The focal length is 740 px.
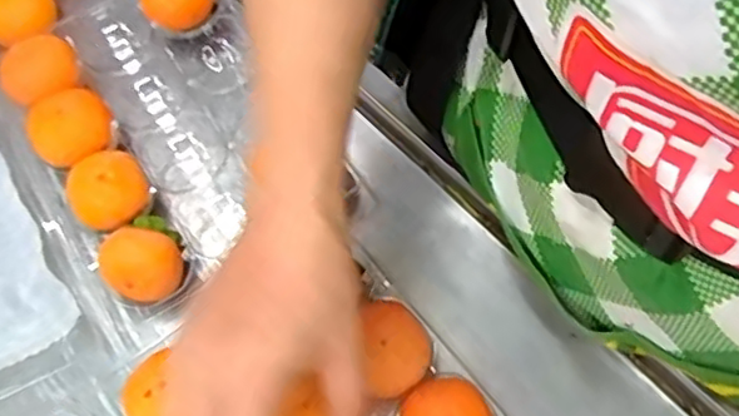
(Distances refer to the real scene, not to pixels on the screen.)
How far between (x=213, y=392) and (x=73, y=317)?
0.541 ft

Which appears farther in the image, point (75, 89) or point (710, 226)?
point (75, 89)

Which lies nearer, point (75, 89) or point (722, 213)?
point (722, 213)

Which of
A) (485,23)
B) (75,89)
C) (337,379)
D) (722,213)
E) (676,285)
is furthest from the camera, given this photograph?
(75,89)

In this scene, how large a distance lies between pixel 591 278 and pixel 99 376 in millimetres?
291

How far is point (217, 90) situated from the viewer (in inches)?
20.00

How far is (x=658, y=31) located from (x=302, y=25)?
0.557 ft

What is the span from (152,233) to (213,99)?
0.112 meters

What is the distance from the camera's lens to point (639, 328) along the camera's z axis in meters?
0.336

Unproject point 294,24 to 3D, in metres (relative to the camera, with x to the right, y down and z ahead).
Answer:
(-0.032, -0.079, 0.318)

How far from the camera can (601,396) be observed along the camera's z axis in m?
0.430

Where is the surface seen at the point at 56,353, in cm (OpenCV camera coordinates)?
(-18.1, 8.5, 42.8)

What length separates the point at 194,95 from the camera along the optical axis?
0.503 metres

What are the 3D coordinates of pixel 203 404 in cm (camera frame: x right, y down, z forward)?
(-6.9, 8.1, 30.7)

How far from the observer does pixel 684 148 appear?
0.214 metres

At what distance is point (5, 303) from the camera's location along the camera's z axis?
0.439 metres

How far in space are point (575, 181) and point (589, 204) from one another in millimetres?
12

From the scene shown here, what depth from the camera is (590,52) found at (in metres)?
0.206

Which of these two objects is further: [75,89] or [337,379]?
[75,89]

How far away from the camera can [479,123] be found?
14.58 inches

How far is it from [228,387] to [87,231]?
20.2 cm

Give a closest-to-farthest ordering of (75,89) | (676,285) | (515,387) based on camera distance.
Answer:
(676,285) < (515,387) < (75,89)

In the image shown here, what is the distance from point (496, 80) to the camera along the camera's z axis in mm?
352
